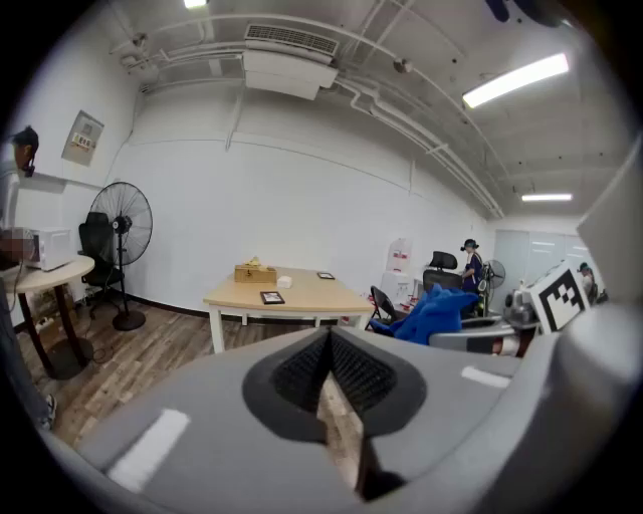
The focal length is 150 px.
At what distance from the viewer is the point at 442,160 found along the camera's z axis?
189.0cm

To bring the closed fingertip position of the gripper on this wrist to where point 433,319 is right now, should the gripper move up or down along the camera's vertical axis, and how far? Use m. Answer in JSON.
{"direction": "down", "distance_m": 0.024}

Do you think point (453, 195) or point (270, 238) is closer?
point (270, 238)

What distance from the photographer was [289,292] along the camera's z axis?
972mm

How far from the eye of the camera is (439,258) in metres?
1.562

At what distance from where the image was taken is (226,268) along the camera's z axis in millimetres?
1571

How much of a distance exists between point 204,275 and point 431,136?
11.534 feet

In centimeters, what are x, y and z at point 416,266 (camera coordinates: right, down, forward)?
(158.8, 16.4, 237.9)

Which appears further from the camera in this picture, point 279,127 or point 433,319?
point 279,127

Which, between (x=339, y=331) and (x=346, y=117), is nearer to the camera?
(x=339, y=331)

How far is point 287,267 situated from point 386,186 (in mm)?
1792

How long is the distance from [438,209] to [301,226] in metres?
2.618

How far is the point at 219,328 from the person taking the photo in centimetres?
69.4

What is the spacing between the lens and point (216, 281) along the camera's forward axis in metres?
1.552

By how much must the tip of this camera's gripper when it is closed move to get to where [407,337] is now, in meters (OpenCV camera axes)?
(0.108, 0.059, 0.071)

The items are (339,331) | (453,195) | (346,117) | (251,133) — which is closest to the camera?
(339,331)

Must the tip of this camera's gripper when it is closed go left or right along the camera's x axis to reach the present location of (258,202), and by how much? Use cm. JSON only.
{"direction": "left", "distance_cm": 74.6}

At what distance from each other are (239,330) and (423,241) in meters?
3.057

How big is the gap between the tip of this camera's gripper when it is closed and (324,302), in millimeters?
832

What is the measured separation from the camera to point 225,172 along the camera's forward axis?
1.410 meters

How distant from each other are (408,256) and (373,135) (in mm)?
1870

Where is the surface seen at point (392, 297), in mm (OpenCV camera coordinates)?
(934, 561, 1945)

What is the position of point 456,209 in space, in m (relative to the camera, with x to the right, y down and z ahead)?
(2.939, -1.065, 2.654)

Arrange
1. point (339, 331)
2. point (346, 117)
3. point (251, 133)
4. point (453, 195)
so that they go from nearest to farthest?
point (339, 331) → point (251, 133) → point (346, 117) → point (453, 195)

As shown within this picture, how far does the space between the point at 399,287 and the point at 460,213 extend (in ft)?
8.749

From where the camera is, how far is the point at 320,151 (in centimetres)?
166.7

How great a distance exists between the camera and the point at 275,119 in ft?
4.765
